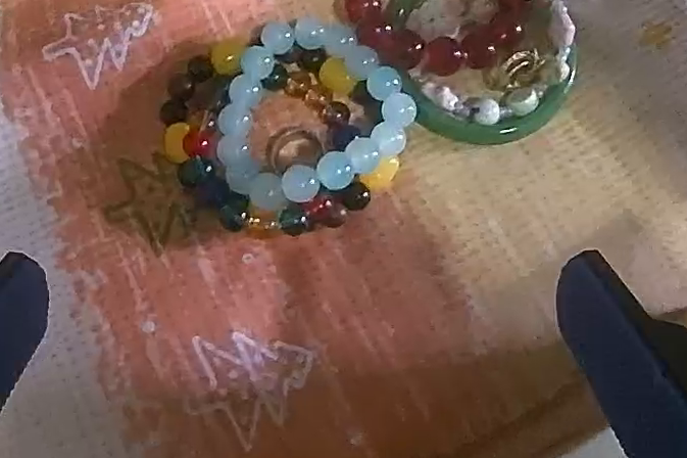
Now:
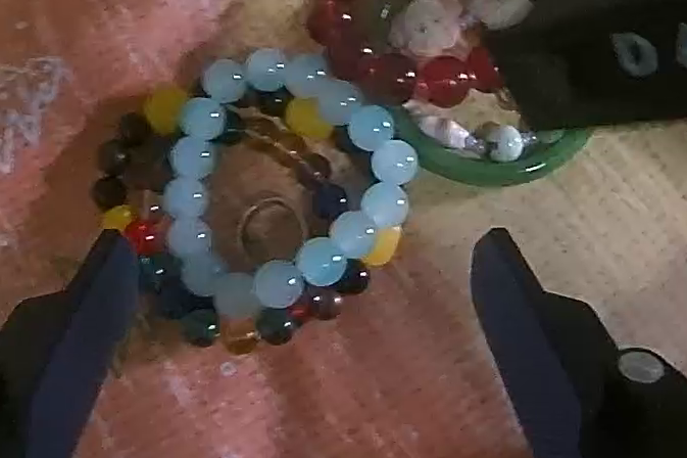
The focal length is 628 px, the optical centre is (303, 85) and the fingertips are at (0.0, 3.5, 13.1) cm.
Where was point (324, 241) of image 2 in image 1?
[339, 154]
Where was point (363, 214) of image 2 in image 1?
[371, 140]
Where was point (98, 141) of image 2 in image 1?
[171, 73]
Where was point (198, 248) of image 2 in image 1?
[240, 157]
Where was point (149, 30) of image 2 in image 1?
out of view
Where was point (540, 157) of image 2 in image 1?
[513, 124]
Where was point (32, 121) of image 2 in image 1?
[121, 49]
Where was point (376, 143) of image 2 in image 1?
[386, 94]
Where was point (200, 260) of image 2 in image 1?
[241, 165]
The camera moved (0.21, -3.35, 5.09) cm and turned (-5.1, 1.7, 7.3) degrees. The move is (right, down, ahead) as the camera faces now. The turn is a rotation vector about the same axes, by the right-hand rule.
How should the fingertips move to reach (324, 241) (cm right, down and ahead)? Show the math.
Match in image 1: (339, 154)
Lens distortion: small
With the camera's turn undone = (339, 154) rotated by (5.1, -1.7, -7.3) degrees = (325, 94)
Disparity in y = 94 - 241 = -147 px
Pixels from centre = 94 - 85 = 9 px
Depth = (focal length · move down - pixels from centre · move ahead) / disparity = (628 · (-3.35) - 9 · 5.09) / (-147) = (-2103.8 - 45.81) / (-147) = -2149.61 / (-147) = 14.6 cm
Right of the camera = (x - centre x) · depth / focal length = (324 - 303) · 14.6 / 628 = 0.5 cm
Down from the camera = (y - centre y) · depth / focal length = (241 - 85) · 14.6 / 628 = 3.6 cm
Offset = (right, down, depth) - fingertips = (0.5, 3.6, 14.6) - (0.0, 3.5, 13.1) = (0.5, 0.1, 1.5) cm
Would closing now pinch that exact spot? maybe
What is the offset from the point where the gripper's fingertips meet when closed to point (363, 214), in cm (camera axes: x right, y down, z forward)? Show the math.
Match in image 1: (371, 140)
Lens distortion: small
With the camera's turn undone = (371, 140) rotated by (5.1, -1.7, -7.3) degrees = (355, 76)
Disparity in y = 76 - 214 = -138 px
Pixels from centre = 76 - 85 = -9 px
Depth = (focal length · move down - pixels from centre · move ahead) / disparity = (628 · (-3.35) - (-9) · 5.09) / (-138) = (-2103.8 - (-45.81)) / (-138) = -2057.99 / (-138) = 14.9 cm
Right of the camera = (x - centre x) · depth / focal length = (363 - 303) · 14.9 / 628 = 1.4 cm
Down from the camera = (y - centre y) · depth / focal length = (214 - 85) · 14.9 / 628 = 3.1 cm
Offset = (right, down, depth) - fingertips = (1.4, 3.1, 14.9) - (0.0, 3.5, 13.1) = (1.4, -0.4, 1.8) cm
Would closing now pinch that exact spot? no
